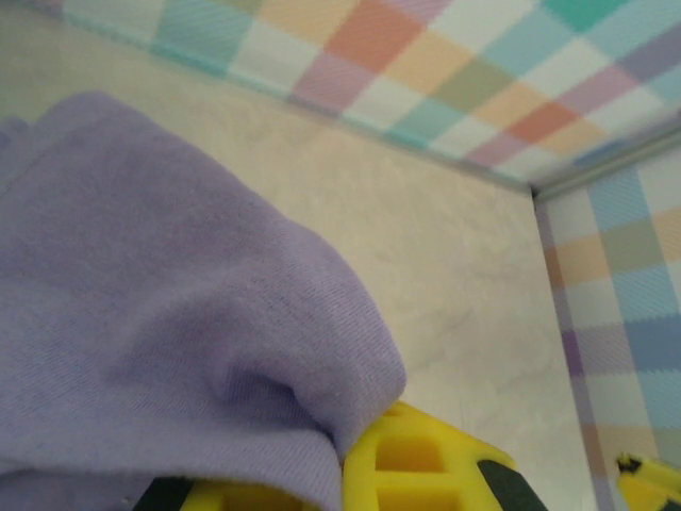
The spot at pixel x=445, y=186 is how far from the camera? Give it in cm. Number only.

69.0

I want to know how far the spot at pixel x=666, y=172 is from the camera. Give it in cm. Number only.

72.1

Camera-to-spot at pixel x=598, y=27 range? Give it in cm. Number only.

49.9

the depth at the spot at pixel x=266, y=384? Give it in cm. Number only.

7.2

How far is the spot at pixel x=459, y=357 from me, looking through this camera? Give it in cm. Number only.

59.2

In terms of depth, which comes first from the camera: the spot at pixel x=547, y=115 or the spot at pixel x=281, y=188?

spot at pixel x=281, y=188

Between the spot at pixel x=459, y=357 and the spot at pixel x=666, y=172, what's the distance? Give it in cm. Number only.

51.2

